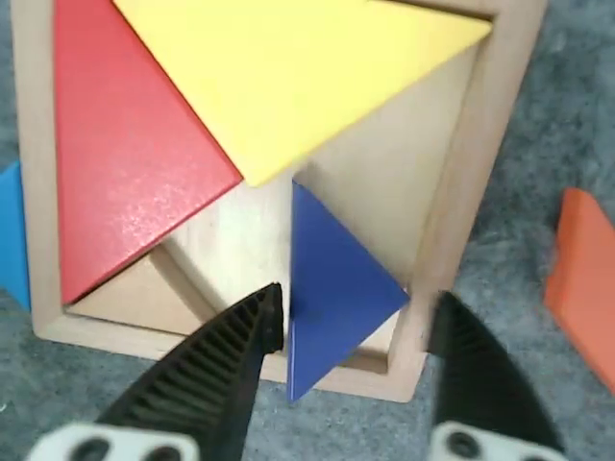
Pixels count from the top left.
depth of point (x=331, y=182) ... 12.5 centimetres
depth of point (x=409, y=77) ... 10.5 centimetres
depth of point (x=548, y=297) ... 12.6 centimetres
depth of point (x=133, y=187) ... 12.0 centimetres
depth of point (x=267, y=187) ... 12.7 centimetres
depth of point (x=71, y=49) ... 10.9 centimetres
